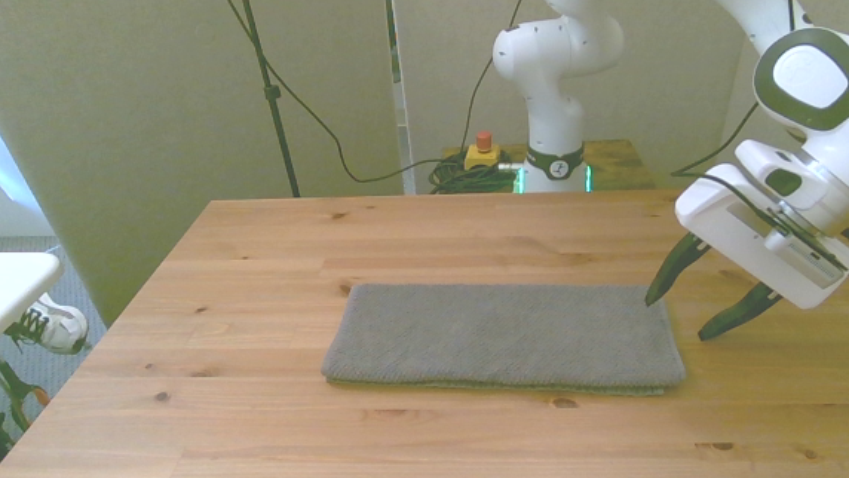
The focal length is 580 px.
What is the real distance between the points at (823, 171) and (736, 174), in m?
0.074
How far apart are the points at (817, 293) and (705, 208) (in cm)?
16.6
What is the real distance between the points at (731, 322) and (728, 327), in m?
0.007
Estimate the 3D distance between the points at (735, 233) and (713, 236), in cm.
2.2
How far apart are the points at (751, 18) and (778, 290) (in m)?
0.325
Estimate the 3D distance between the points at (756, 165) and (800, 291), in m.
0.168
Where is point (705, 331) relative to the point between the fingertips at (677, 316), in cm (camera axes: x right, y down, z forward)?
3.5, 1.8, 0.7
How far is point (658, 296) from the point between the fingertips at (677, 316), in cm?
4.7
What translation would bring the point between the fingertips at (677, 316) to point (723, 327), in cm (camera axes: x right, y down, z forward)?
4.8, 1.0, -1.0
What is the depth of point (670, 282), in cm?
63.4
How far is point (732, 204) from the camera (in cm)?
57.9
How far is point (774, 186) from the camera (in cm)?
54.9
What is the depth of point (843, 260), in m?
0.599
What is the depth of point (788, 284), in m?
0.617
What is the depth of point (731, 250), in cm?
60.1
